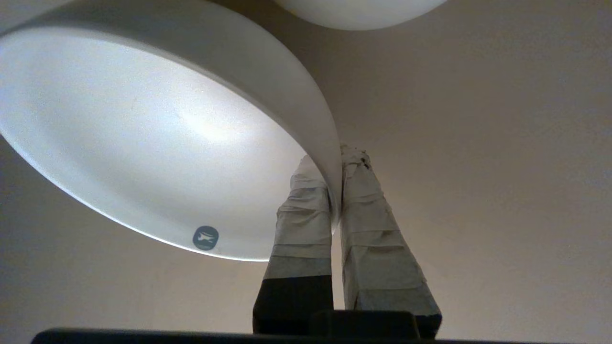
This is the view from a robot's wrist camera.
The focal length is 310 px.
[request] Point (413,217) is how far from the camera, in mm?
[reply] 322 mm
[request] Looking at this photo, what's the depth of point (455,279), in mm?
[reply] 287 mm
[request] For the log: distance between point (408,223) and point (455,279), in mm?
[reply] 70 mm
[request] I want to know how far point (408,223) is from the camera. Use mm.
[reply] 331 mm
